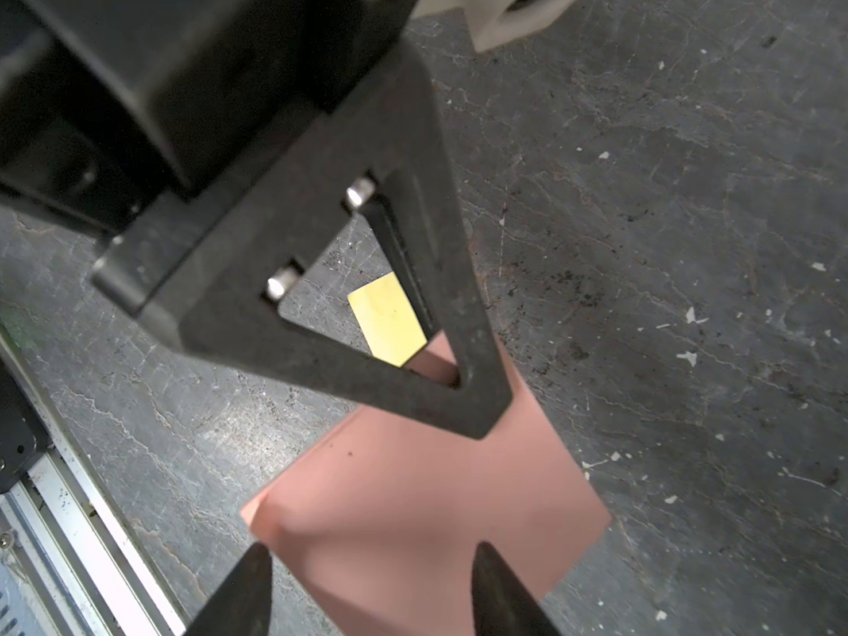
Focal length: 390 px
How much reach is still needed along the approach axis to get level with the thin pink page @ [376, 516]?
0.6cm
